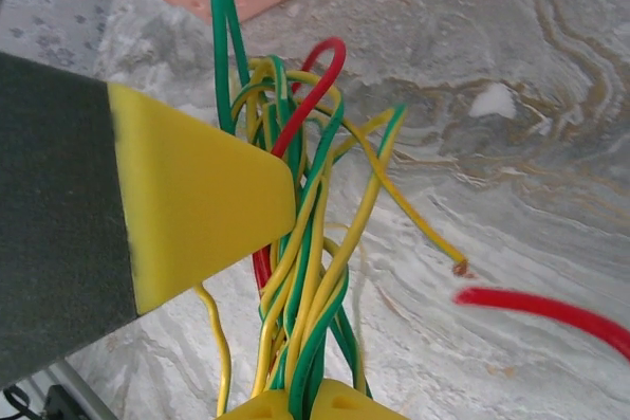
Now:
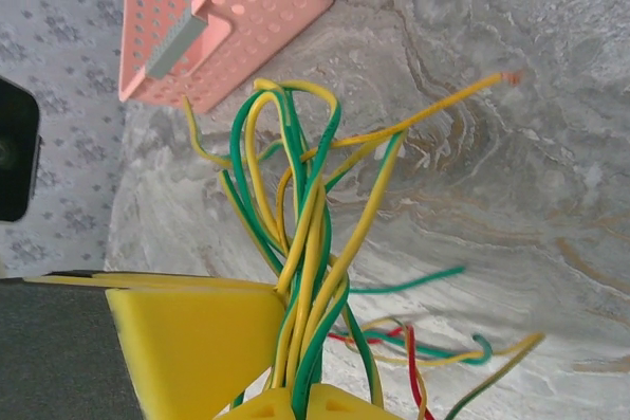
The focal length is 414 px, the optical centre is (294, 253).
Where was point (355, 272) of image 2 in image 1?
[424, 243]
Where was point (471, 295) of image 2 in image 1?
[587, 290]
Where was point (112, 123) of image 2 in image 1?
[87, 25]
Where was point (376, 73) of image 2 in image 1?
[486, 13]
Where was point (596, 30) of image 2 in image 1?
out of view
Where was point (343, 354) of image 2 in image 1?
[393, 334]
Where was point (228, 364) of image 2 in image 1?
moved
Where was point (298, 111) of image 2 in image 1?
[364, 45]
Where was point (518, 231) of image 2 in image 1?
out of view
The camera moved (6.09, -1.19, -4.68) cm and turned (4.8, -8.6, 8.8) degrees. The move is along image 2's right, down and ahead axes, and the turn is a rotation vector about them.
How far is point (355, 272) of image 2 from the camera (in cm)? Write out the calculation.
In image 1: (424, 243)
Lens distortion: small
With the camera's turn undone = (424, 243) rotated by (-4.8, 8.6, -8.8) degrees = (495, 252)
Shift in x = 495 - 355 = 140 px
Pixels from centre = 495 - 294 = 201 px
Depth = (focal length * move right - pixels from centre * move ahead) / shift = (414 * 6.09 - 201 * (-4.68)) / 140 = (2521.26 - (-940.68)) / 140 = 3461.94 / 140 = 24.7 cm
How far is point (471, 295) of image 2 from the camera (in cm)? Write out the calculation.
In image 1: (587, 290)
Lens distortion: small
With the camera's turn undone = (587, 290) rotated by (-4.8, 8.6, -8.8) degrees = (700, 275)
Shift in x = 700 - 471 = 229 px
Pixels from centre = 700 - 294 = 406 px
Depth = (focal length * move right - pixels from centre * move ahead) / shift = (414 * 6.09 - 406 * (-4.68)) / 229 = (2521.26 - (-1900.08)) / 229 = 4421.34 / 229 = 19.3 cm
